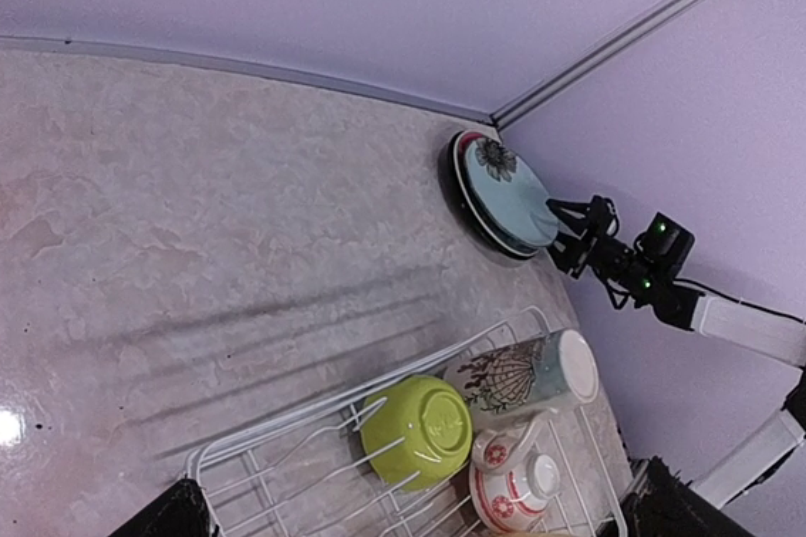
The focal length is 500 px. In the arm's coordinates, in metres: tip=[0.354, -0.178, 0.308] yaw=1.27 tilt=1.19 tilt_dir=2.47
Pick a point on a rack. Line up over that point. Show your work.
Rack: at (314, 527)
Spot straight below the gripper: (129, 515)
Gap right in the image ≈ 0.154 m
Gap up in the image ≈ 0.013 m, after correcting for the viewing angle (in raw pixels, the point is below the landing spot)
Image right, in the arm's axes = (cos(yaw), sin(yaw)) = (cos(1.27), sin(1.27)) = (0.296, 0.955)
Image up, in the arm's axes = (-sin(yaw), cos(yaw)) = (-0.955, 0.296)
Move = gap right · image right + gap up · image up = 0.154 · (0.296, 0.955) + 0.013 · (-0.955, 0.296) = (0.033, 0.151) m
New position = tip + move = (0.354, -0.178) + (0.033, 0.151) = (0.387, -0.027) m
Length of the move = √(0.033² + 0.151²) = 0.155 m
Lined up already (within 0.02 m)? 0.155 ≥ 0.02, so no
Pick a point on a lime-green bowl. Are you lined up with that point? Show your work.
Lime-green bowl: at (424, 414)
Spot straight below the gripper: (129, 515)
Gap right in the image ≈ 0.212 m
Gap up in the image ≈ 0.111 m
Image right, in the arm's axes = (cos(yaw), sin(yaw)) = (cos(1.27), sin(1.27)) = (0.296, 0.955)
Image up, in the arm's axes = (-sin(yaw), cos(yaw)) = (-0.955, 0.296)
Move = gap right · image right + gap up · image up = 0.212 · (0.296, 0.955) + 0.111 · (-0.955, 0.296) = (-0.043, 0.235) m
New position = tip + move = (0.354, -0.178) + (-0.043, 0.235) = (0.311, 0.057) m
Length of the move = √((-0.043)² + 0.235²) = 0.239 m
Lined up (within 0.02 m)? 0.239 ≥ 0.02, so no
